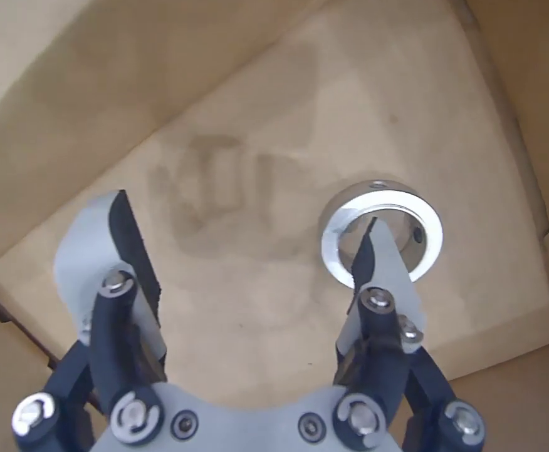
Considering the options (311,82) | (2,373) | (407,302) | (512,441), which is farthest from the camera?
(2,373)

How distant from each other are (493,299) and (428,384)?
0.102m

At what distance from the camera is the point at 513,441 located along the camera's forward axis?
14.4cm

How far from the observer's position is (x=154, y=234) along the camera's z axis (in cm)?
14.8

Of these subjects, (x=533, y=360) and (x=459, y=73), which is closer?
(x=459, y=73)

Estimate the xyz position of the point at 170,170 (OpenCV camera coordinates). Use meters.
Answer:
(-0.048, -0.026, 0.134)

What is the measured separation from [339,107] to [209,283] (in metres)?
0.106

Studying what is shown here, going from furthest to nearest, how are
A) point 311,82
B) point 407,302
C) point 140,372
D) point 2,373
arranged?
1. point 2,373
2. point 311,82
3. point 407,302
4. point 140,372

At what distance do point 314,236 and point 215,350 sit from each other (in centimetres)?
9.5

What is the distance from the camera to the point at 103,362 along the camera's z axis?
2.65 inches

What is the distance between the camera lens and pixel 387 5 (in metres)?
0.104

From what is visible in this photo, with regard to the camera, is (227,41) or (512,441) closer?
(227,41)

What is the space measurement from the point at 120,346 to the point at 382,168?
115 mm

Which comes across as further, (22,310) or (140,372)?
(22,310)

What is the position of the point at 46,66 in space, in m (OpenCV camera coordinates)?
(-0.054, -0.038, 0.063)

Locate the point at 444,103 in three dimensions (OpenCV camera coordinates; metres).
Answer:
(0.065, -0.047, 0.117)

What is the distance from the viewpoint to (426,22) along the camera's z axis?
4.16 inches

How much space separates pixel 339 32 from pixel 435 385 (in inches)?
4.61

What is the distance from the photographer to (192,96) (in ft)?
0.376

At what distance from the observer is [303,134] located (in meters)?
0.124

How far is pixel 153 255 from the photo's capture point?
0.502 ft

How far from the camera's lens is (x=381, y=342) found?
79 millimetres

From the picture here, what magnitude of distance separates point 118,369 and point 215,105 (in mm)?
101
